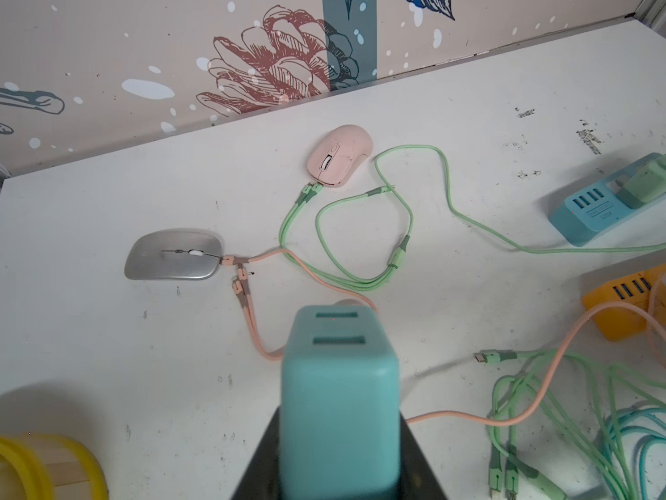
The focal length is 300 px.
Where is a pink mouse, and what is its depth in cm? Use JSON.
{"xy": [344, 149], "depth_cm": 39.1}
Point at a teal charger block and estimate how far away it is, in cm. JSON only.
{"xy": [338, 458], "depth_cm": 6.3}
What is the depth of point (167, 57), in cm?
42.6
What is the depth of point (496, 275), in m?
0.339
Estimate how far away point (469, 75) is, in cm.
51.0
